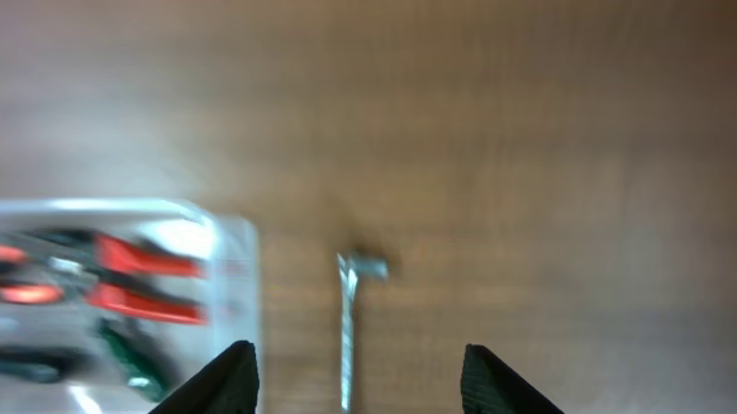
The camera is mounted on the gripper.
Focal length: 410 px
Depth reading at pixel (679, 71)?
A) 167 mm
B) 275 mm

B

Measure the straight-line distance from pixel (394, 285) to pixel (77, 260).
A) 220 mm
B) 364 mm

A

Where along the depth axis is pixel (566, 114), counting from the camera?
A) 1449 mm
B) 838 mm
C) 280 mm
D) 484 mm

C

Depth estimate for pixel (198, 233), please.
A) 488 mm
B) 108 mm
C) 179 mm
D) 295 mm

D

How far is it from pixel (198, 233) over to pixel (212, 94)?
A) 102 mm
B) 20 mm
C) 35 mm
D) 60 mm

A

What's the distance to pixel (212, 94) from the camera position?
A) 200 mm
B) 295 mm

B

